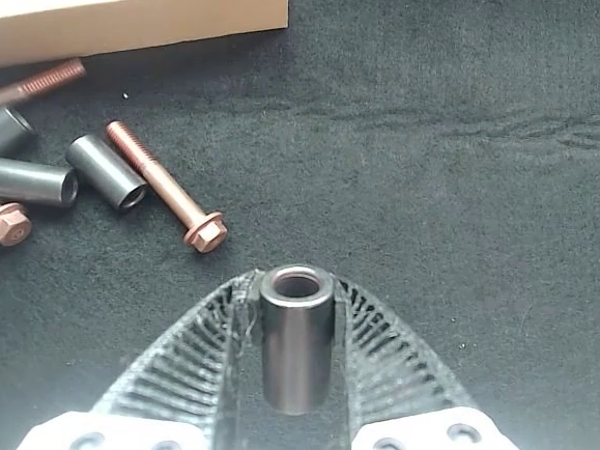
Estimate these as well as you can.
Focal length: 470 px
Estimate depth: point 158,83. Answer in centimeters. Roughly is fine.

It's roughly 24 cm from the lens.

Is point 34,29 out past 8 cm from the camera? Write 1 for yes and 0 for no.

1

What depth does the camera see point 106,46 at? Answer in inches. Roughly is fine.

Its depth is about 9 in.

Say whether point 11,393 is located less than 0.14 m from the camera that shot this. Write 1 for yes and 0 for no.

0

